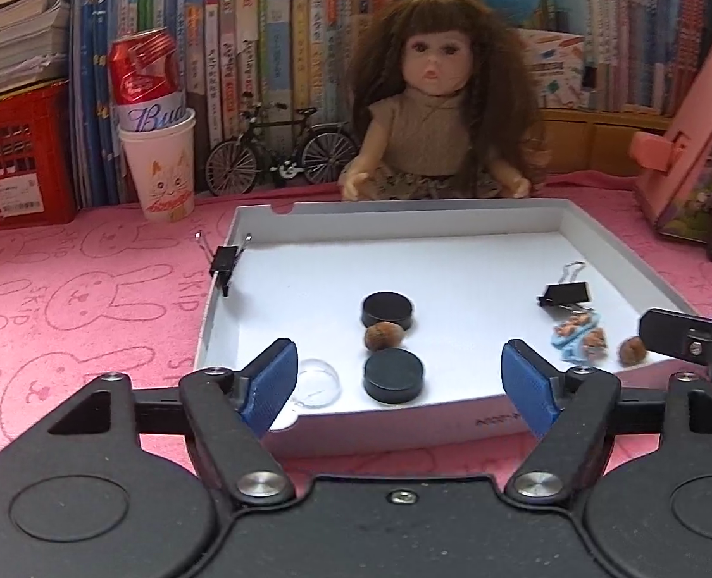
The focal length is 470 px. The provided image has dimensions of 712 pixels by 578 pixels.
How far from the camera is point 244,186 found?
48.8cm

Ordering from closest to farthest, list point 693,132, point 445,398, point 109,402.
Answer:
point 109,402
point 445,398
point 693,132

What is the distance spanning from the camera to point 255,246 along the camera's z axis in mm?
390

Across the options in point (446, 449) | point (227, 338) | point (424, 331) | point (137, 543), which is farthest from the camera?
point (424, 331)

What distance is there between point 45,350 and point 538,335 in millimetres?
334

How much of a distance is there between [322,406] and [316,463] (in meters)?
0.037

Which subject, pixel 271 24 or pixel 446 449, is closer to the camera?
pixel 446 449

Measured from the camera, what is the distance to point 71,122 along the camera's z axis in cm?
41.3

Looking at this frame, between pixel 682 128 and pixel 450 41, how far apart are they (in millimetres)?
282

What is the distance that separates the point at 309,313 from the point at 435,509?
26.0 centimetres

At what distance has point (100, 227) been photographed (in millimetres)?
428

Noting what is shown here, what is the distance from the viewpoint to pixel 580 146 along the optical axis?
1.777 feet

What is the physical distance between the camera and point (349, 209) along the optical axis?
0.394 metres

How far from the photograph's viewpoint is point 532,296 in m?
0.334

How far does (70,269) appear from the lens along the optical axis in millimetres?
360

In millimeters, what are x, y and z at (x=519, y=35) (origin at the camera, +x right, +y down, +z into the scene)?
(186, -292, 467)

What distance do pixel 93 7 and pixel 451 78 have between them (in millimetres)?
368

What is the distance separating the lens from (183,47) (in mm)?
427

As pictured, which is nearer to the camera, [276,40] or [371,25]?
[371,25]

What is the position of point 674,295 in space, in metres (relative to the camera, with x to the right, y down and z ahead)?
(0.218, 0.010, 0.273)

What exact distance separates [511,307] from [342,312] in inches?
4.69

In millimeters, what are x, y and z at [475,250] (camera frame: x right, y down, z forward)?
(101, -32, 390)
